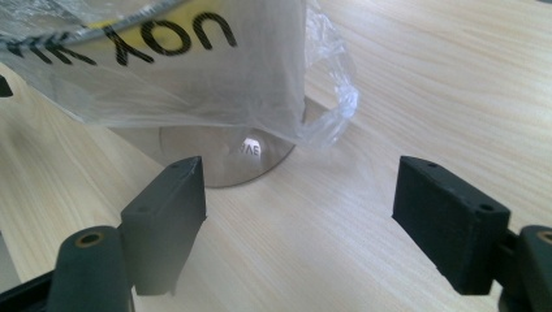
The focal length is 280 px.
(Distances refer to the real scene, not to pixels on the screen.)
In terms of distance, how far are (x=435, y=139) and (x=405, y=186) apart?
0.510ft

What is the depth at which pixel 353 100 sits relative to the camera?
0.252 meters

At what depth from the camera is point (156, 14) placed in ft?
0.296

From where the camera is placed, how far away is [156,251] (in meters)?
0.067

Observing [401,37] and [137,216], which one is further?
[401,37]

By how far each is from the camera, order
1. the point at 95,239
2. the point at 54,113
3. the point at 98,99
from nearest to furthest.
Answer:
the point at 95,239
the point at 98,99
the point at 54,113

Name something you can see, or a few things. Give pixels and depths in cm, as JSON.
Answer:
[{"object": "bag", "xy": [162, 31], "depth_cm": 9.5}]

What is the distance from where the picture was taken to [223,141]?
0.837 feet

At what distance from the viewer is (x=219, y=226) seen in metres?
0.219

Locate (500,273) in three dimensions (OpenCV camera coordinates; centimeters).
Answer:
(5.3, 2.8, 6.6)

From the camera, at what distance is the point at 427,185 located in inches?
3.18

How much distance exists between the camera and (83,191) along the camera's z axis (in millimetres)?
259

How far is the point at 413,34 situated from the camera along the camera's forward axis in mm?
276

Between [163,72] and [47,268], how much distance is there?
224mm

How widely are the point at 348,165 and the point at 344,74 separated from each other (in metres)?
0.096

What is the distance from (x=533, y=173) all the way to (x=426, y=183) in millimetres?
178

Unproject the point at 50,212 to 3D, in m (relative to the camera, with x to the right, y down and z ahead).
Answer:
(-0.204, 0.052, 0.254)

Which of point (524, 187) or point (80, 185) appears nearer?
point (524, 187)
